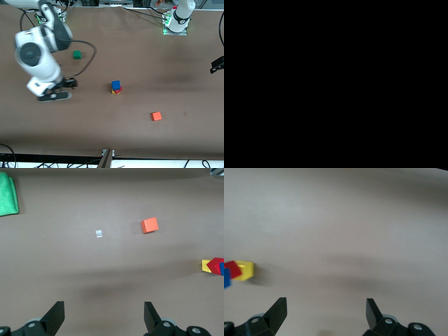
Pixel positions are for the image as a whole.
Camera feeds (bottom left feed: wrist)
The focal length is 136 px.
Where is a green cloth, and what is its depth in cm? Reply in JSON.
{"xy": [7, 194], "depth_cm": 53.6}
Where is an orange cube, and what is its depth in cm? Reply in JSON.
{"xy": [149, 225], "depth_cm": 53.6}
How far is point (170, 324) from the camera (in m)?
0.10
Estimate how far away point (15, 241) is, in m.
0.56
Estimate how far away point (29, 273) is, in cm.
57.1
